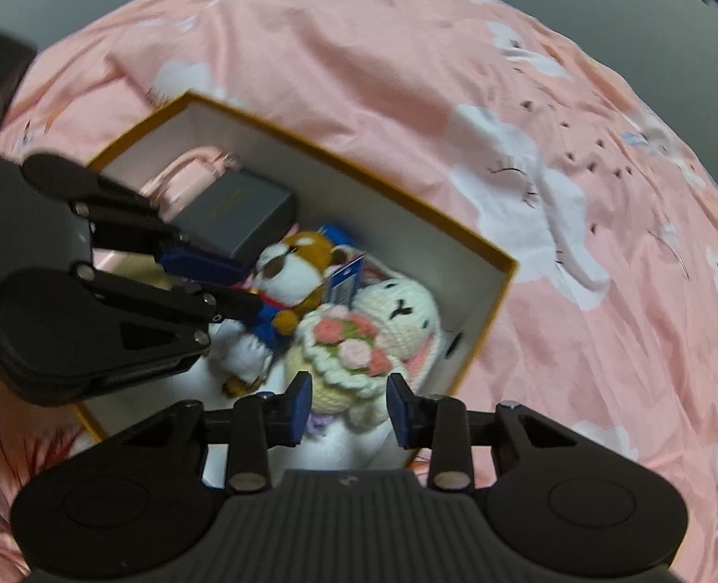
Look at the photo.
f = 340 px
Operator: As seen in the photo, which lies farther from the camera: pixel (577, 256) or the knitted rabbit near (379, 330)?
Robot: Pixel (577, 256)
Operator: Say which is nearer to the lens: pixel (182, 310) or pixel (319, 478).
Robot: Pixel (319, 478)
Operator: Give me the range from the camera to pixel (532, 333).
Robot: About 27.1 centimeters
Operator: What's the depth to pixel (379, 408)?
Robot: About 20.5 centimeters
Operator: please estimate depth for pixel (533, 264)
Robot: About 29.2 centimeters
